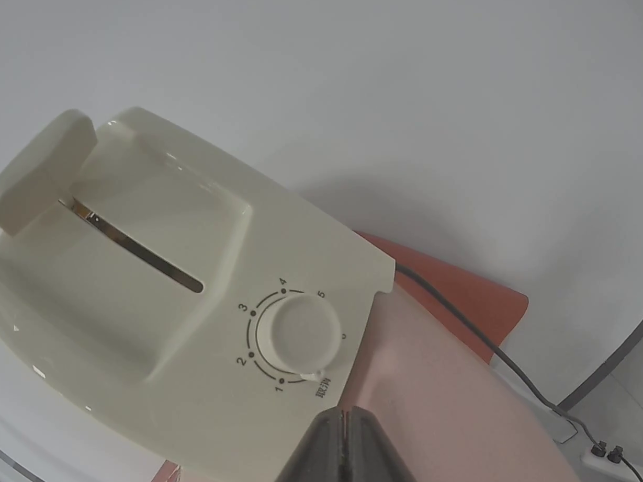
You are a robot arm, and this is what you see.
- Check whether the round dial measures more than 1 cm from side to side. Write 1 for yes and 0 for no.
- 1
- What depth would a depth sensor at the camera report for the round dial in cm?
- Roughly 8.8 cm.
